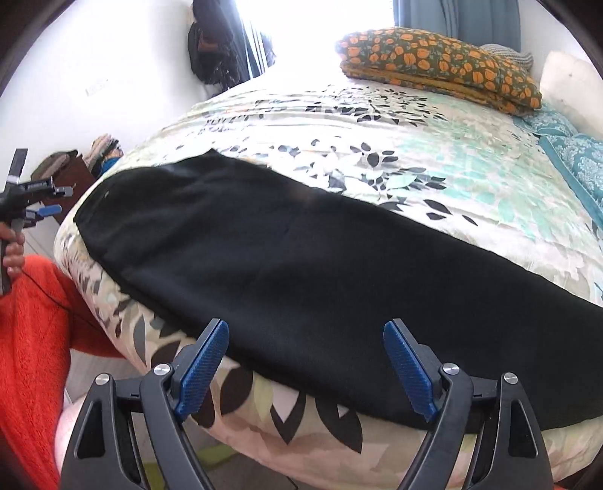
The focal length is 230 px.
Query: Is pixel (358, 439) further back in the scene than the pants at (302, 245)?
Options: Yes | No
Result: No
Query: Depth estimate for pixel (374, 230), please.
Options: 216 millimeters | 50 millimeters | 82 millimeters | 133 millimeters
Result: 216 millimeters
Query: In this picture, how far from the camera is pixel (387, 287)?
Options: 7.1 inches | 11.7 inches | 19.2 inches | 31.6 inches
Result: 7.1 inches
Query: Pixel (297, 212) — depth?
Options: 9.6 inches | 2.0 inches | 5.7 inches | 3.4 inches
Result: 9.6 inches
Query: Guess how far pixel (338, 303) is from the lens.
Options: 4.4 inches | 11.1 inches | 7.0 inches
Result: 7.0 inches
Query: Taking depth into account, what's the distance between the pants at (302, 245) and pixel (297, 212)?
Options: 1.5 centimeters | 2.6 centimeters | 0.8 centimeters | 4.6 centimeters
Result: 4.6 centimeters
